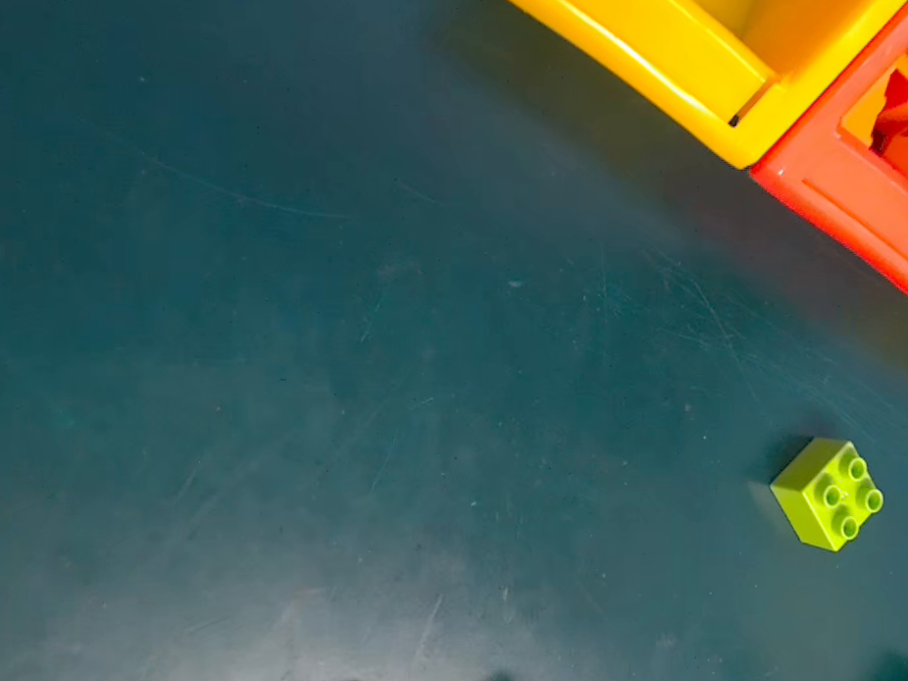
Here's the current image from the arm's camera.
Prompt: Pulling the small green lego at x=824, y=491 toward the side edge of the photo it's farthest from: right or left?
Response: left

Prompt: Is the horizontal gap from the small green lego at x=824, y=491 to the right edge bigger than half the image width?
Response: no

